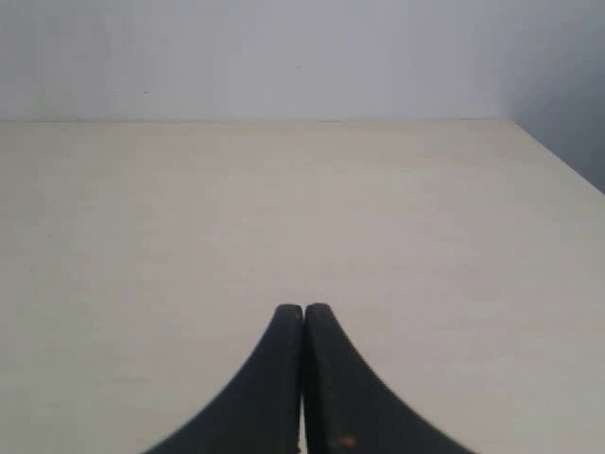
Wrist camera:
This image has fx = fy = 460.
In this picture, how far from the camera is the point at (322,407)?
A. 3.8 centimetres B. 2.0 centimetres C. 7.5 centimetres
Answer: C.
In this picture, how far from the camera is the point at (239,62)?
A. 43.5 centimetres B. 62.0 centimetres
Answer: B.
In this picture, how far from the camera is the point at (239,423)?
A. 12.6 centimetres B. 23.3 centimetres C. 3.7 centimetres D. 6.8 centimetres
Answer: D.
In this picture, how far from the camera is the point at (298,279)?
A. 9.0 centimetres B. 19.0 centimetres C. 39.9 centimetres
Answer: C.
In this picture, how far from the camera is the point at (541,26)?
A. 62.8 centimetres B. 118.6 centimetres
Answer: A.
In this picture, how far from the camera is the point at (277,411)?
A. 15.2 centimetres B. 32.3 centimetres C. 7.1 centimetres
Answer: C.
